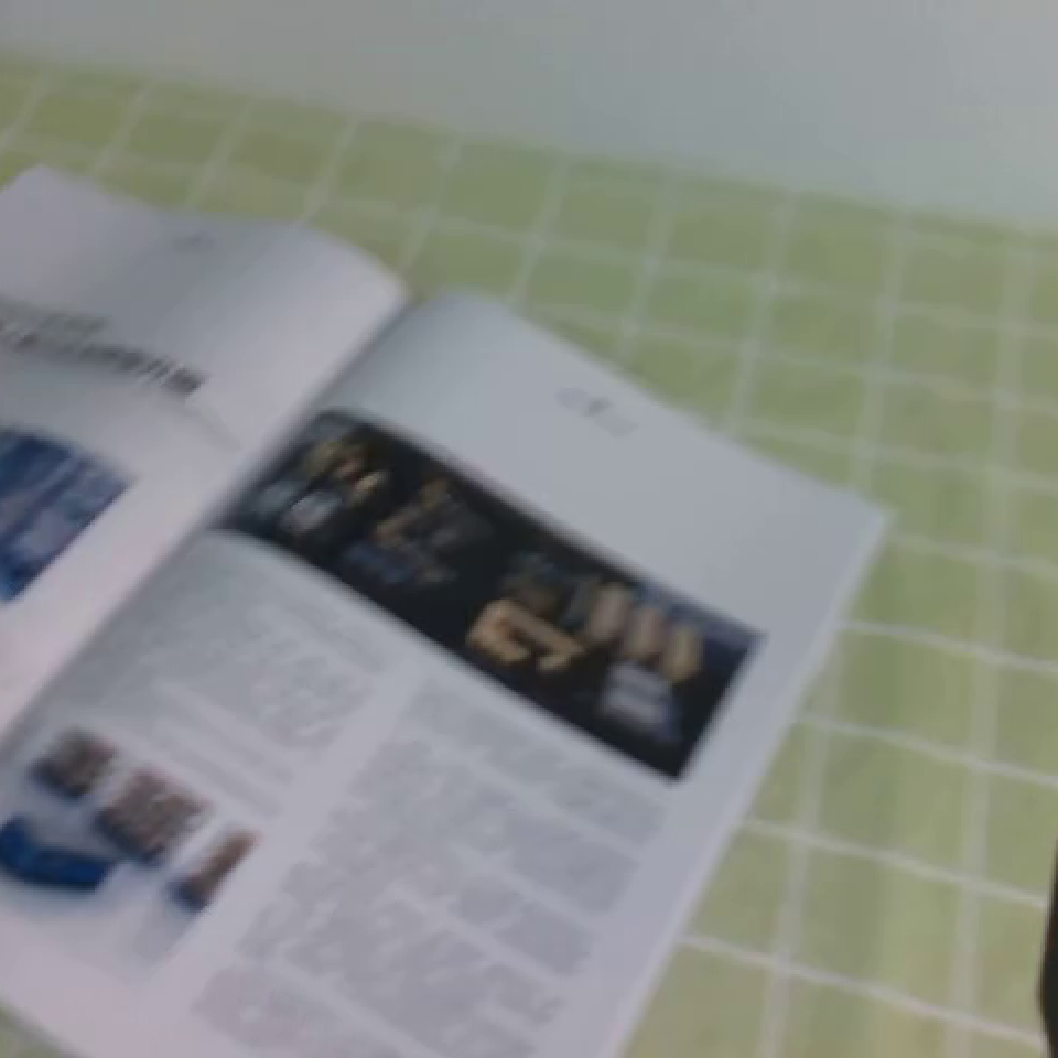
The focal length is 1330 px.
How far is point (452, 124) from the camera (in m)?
0.602
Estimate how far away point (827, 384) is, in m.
0.512
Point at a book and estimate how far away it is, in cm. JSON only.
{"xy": [371, 655], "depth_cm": 43.4}
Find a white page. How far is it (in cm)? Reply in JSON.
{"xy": [523, 825], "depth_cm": 39.9}
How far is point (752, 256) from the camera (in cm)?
55.5
